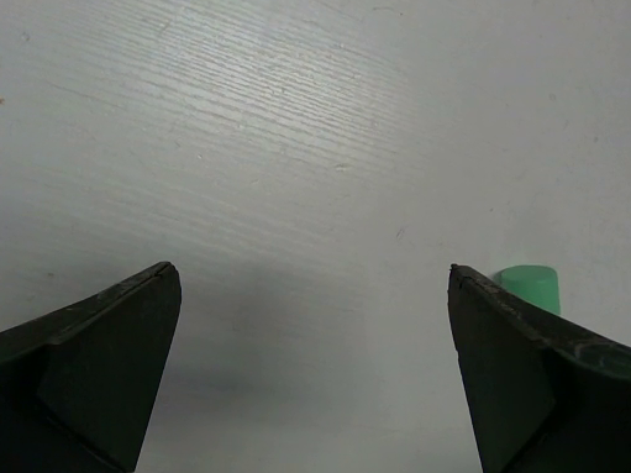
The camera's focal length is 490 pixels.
(1) what is distance of point (540, 220) to the camera
Roughly is fine.
Solution: Roughly 284 millimetres.
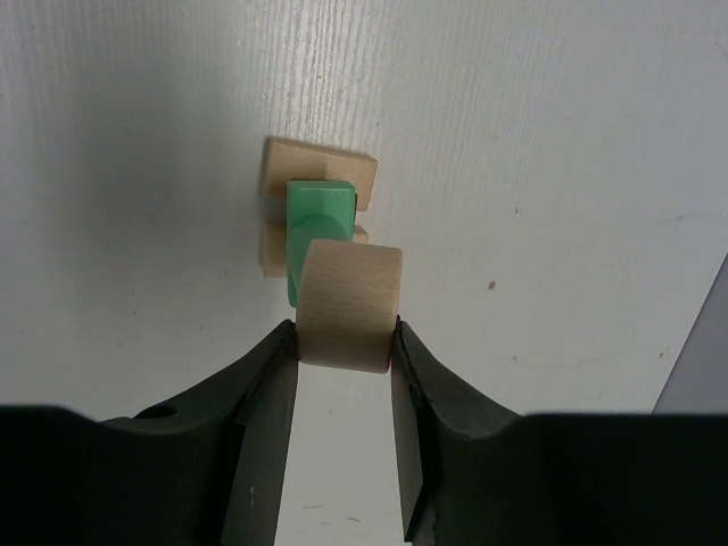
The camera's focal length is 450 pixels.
(2) what is distance of point (600, 165) to the camera
Roughly is fine.
Solution: Roughly 301 millimetres.
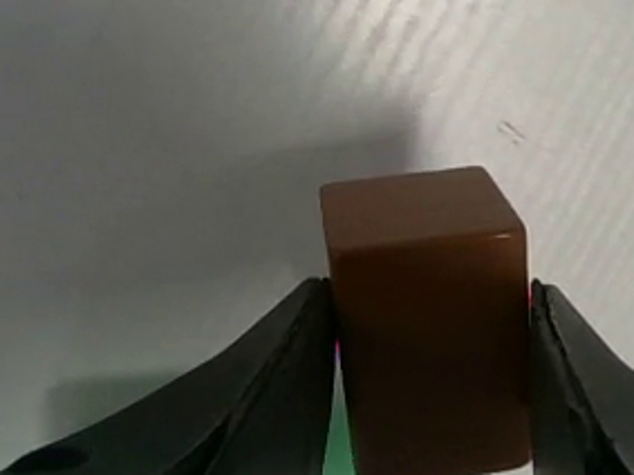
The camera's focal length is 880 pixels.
(3) what is distance of point (314, 196) to the camera
Roughly is fine.
Solution: Roughly 181 millimetres.
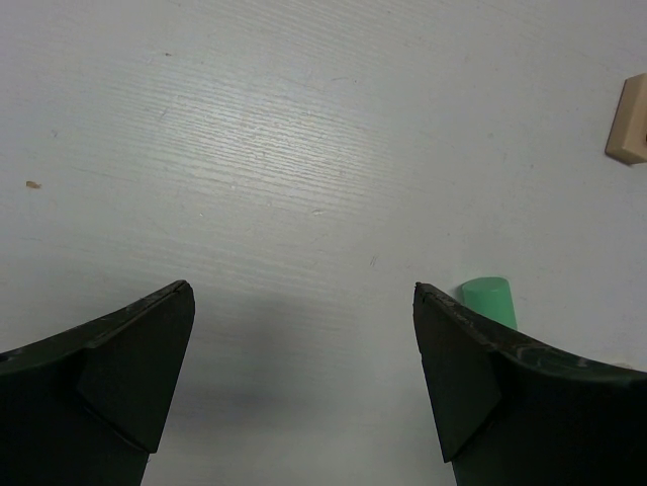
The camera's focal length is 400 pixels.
(4) what is distance of point (304, 217) to the camera
Roughly is fine.
Solution: Roughly 248 millimetres.
